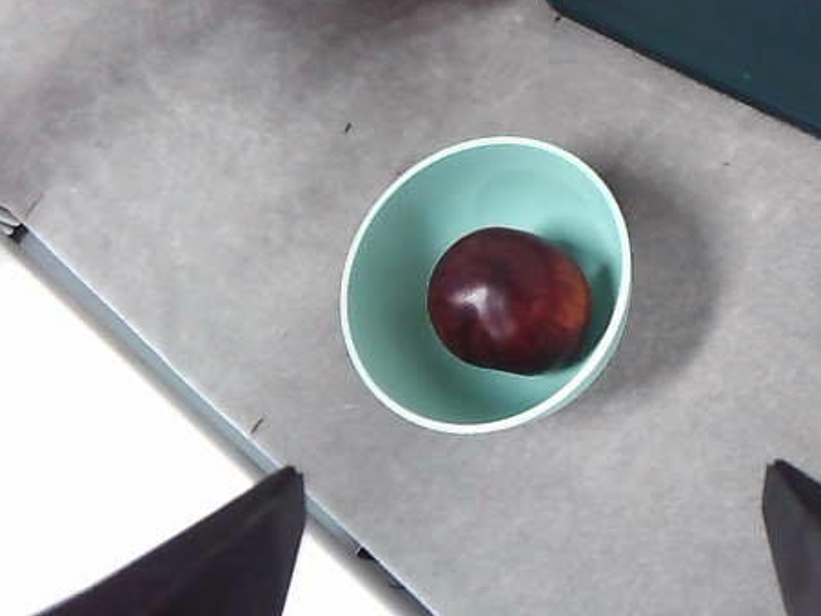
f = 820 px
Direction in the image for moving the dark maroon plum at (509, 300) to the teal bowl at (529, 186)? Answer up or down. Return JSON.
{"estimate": "up"}
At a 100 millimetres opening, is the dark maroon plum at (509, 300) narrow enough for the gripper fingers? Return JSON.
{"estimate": true}
